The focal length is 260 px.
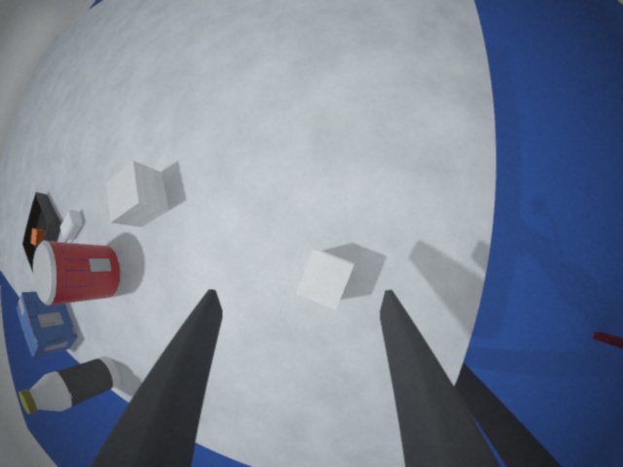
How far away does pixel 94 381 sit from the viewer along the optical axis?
233 mm

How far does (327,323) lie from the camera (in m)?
0.238

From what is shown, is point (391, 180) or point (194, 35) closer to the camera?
point (391, 180)

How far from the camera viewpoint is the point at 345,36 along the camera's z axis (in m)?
0.261

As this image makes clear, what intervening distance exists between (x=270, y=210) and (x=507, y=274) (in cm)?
123.3

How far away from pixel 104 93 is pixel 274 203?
42.4cm

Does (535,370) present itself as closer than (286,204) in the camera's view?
No

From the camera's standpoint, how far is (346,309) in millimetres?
237

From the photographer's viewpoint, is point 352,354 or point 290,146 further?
point 290,146

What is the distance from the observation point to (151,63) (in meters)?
0.316

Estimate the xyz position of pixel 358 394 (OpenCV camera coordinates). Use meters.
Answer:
(0.047, 0.160, 0.227)

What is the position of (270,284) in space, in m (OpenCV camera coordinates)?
(-0.040, 0.050, 0.251)

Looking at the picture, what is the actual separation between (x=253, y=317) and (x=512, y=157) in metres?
1.406

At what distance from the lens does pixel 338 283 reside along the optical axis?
0.196 m

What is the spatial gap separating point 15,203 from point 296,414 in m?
0.875

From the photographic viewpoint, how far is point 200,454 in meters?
1.174

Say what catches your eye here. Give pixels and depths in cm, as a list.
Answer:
- can (75,272): 21.0 cm
- box (45,325): 24.9 cm
- block (324,278): 19.8 cm
- plug (71,225): 29.0 cm
- tray (41,224): 34.2 cm
- bottle (71,385): 19.4 cm

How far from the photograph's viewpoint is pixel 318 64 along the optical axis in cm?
26.3
